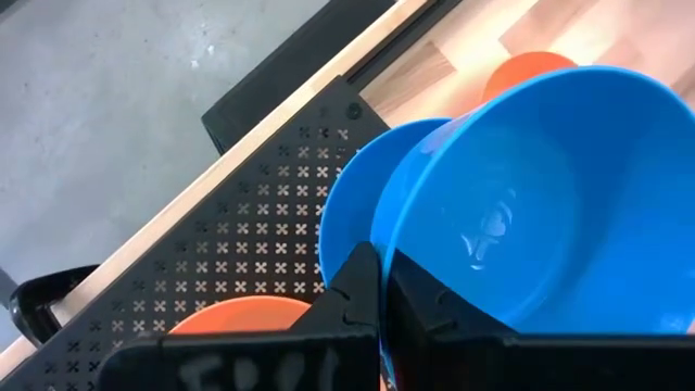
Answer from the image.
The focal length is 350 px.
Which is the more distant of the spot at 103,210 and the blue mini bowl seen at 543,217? The spot at 103,210.
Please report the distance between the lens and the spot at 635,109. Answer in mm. 120 millimetres.
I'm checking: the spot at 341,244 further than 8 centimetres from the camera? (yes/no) Yes.
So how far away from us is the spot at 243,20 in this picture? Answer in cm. 116.9 centimetres.
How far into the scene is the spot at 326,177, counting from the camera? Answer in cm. 20.8 centimetres.
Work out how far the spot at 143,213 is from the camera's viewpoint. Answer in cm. 113.1 centimetres.
